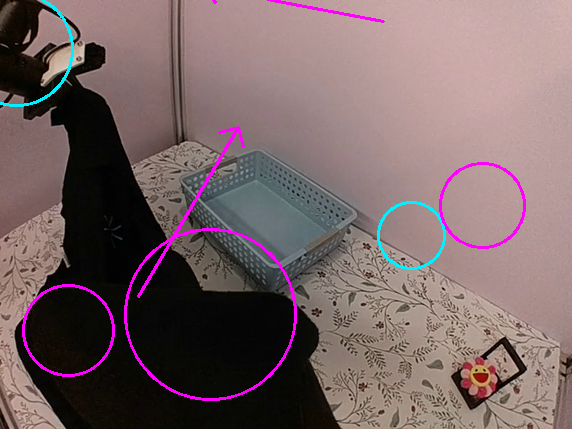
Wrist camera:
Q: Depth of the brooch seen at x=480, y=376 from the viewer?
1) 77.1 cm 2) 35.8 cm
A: 2
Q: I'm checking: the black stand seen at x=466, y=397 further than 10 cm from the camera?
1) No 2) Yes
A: 1
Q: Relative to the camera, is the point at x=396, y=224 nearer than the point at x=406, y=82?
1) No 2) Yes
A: 1
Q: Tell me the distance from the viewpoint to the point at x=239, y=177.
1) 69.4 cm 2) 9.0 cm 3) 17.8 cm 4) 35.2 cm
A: 1
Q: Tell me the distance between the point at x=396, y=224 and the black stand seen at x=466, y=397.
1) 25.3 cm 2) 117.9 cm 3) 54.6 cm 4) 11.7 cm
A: 3
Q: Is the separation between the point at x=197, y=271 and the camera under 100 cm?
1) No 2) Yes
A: 2
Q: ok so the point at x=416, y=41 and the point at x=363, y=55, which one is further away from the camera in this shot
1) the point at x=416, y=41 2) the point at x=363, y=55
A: 2
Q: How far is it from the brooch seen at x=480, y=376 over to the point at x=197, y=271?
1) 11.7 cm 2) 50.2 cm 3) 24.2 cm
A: 2
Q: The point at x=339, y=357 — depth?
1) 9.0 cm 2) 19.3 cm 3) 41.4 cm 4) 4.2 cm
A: 3
